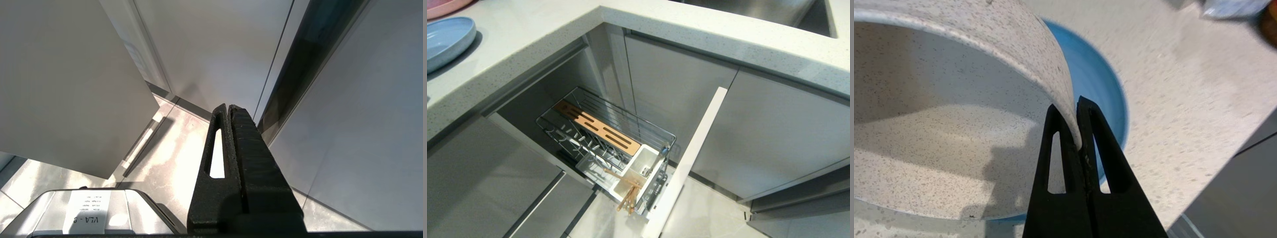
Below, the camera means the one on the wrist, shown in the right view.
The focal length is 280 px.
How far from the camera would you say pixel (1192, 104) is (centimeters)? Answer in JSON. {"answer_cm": 31.7}
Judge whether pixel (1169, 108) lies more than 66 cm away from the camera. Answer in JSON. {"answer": false}
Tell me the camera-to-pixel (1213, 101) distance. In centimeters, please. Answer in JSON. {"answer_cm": 32.5}
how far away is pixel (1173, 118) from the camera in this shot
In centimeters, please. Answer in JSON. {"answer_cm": 30.1}
